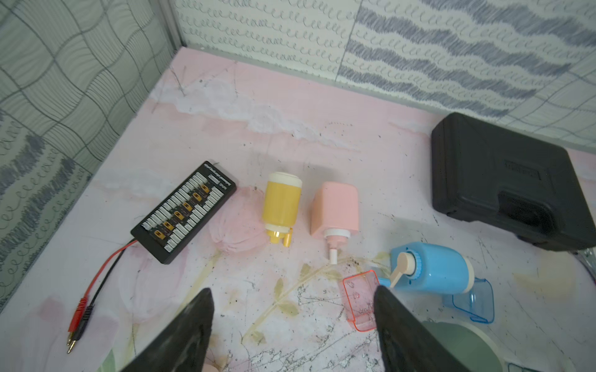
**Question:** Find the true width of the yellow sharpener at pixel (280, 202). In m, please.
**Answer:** 0.045

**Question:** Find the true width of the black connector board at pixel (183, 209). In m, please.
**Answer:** 0.070

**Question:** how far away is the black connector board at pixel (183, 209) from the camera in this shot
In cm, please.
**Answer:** 31.2

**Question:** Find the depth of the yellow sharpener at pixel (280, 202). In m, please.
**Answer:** 0.264

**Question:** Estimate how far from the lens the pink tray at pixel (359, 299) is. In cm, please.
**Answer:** 30.6

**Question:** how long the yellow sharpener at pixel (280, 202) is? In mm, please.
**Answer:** 88

